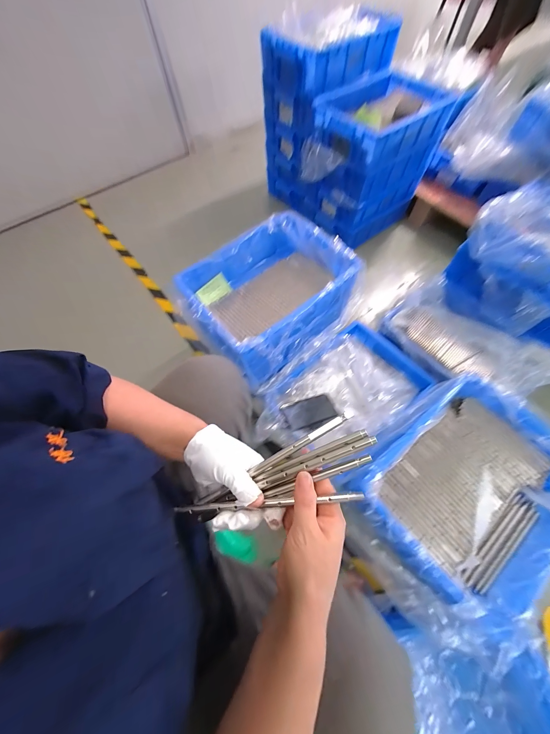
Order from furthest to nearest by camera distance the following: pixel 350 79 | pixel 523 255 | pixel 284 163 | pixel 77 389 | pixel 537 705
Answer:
pixel 284 163
pixel 350 79
pixel 523 255
pixel 537 705
pixel 77 389

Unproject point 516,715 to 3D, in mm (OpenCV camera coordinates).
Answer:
(466, 672, 474)

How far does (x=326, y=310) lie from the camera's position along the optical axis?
0.65 meters

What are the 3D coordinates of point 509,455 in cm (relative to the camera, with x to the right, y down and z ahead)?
(53.5, 20.1, 56.2)

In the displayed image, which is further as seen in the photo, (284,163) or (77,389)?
(284,163)

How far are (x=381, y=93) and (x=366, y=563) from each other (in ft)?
5.09

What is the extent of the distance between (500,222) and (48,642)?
105.6 cm

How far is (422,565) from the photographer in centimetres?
44.0

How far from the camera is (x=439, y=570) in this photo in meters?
0.45

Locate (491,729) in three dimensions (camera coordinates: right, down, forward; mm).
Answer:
(422, 706, 479)

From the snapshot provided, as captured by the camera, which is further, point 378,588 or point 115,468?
point 378,588

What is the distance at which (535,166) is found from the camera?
86.1 centimetres

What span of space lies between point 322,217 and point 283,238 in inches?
16.35

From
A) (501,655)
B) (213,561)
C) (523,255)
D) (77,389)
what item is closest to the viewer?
(77,389)

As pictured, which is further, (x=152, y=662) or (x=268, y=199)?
(x=268, y=199)

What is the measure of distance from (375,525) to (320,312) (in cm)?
48.7

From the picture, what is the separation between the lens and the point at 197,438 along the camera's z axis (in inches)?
11.11

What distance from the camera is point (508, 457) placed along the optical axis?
21.98 inches

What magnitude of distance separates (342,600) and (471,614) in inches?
11.49

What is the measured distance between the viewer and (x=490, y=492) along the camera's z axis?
0.52m

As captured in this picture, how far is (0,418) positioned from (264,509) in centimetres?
22.9

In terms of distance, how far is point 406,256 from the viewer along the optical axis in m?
1.14

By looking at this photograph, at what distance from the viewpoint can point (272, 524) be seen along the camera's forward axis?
0.838 ft
